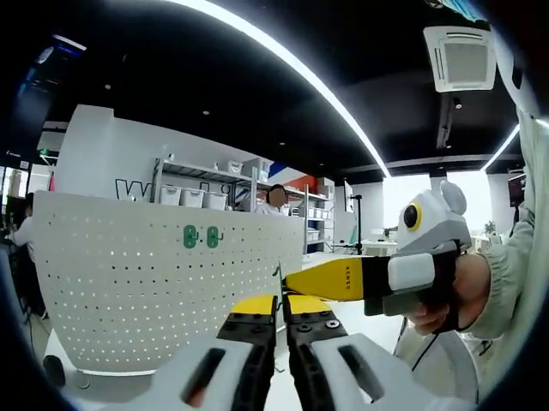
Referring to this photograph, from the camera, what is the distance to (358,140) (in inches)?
137.56

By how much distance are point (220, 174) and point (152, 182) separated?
42.07 inches

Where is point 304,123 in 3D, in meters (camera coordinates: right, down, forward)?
(0.472, -1.515, 2.941)

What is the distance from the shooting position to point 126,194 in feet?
6.25

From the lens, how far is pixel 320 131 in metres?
3.19

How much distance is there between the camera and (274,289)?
18.81 inches

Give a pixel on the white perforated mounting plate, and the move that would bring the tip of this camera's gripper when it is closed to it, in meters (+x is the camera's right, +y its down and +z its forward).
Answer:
(154, 291), offset (-0.220, 0.099, 0.125)

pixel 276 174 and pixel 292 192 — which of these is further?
pixel 276 174

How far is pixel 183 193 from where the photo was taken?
2.08m

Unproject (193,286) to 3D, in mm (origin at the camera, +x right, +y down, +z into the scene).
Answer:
(-166, 153, 309)

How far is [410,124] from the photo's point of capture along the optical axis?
8.318 ft

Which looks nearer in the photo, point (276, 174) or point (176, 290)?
point (176, 290)

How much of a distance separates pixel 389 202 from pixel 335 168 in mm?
2057

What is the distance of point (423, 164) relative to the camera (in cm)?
402.5

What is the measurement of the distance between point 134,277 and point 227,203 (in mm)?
3070

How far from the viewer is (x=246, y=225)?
41.6 centimetres

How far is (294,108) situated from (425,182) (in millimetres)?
4873

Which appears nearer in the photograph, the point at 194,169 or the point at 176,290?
the point at 176,290
